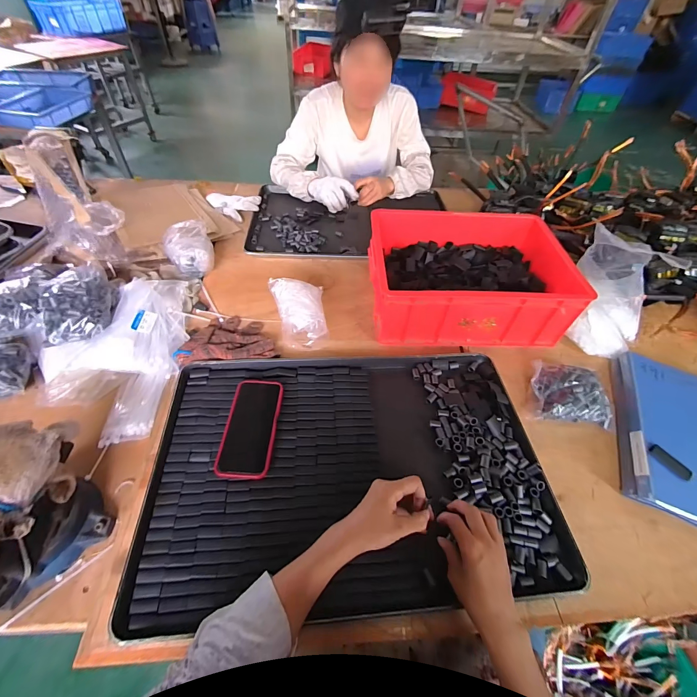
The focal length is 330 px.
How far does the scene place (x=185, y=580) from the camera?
1.376ft

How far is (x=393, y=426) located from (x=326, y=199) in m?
0.665

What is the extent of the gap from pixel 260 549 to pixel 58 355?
530 mm

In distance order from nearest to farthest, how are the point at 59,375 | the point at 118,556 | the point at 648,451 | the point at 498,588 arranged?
the point at 498,588 → the point at 118,556 → the point at 648,451 → the point at 59,375

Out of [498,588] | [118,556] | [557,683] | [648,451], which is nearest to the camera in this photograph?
[498,588]

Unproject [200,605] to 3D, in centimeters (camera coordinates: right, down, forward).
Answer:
(-17.9, 31.1, 40.5)

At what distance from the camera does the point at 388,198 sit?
3.488ft

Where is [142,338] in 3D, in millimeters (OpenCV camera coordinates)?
(-409, -20, 664)

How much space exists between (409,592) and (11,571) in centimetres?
48.0

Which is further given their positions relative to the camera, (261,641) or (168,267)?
(168,267)

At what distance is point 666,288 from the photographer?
804mm

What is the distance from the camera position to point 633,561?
1.566 feet

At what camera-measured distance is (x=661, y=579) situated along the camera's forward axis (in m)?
0.466

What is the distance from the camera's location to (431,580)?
43.8 centimetres

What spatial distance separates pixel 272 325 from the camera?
2.370ft

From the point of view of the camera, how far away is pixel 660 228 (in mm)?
899

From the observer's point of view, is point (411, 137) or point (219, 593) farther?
point (411, 137)

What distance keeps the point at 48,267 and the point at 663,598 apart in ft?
4.211

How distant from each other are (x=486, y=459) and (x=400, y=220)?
0.558 metres

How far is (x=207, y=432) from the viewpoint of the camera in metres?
0.544

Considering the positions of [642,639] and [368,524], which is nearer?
[368,524]

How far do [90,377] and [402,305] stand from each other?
589mm

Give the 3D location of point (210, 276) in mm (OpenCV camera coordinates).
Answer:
(-335, -174, 811)
